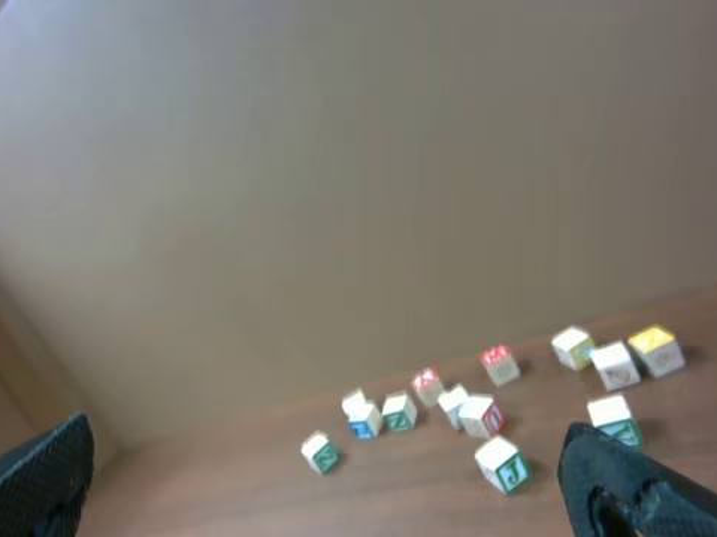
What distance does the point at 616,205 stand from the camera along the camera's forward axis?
0.55 meters

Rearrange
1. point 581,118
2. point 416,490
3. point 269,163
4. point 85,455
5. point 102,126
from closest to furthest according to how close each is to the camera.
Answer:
point 85,455
point 416,490
point 581,118
point 269,163
point 102,126

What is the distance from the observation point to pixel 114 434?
103.7 cm

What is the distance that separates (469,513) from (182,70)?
614mm

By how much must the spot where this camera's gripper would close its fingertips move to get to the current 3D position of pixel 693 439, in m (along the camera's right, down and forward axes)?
(0.268, 0.099, 0.299)

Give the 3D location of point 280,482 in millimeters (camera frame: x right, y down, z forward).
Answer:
(-103, 279, 625)

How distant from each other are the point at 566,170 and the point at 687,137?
0.11 metres

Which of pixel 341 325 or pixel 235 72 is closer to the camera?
pixel 235 72

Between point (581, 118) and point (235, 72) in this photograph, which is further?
point (235, 72)

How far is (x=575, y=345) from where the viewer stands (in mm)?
531

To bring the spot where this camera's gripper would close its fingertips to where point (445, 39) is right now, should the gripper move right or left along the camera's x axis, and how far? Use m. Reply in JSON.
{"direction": "right", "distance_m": 0.100}

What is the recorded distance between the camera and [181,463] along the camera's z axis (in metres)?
0.83

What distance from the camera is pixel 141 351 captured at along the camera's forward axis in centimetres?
89.4

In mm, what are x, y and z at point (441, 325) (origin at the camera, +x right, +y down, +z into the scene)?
(114, 80, 683)

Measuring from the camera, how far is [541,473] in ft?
1.42

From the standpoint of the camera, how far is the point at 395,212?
63.1cm

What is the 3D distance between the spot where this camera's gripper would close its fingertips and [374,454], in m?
0.52

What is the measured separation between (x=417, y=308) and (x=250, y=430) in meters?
0.37

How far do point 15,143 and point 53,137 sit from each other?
0.09 meters

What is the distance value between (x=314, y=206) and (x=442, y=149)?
0.19m

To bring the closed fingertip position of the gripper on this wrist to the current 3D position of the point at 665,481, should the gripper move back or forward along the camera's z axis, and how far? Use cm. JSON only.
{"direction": "back", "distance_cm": 2.3}

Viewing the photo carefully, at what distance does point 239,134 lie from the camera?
645mm

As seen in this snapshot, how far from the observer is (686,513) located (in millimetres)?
66

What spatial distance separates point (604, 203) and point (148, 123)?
1.979ft

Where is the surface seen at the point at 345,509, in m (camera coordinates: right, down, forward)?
(-0.014, 0.257, 0.515)

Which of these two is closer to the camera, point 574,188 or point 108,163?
point 574,188

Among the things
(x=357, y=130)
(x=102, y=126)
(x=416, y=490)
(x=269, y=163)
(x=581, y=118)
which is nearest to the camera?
(x=416, y=490)
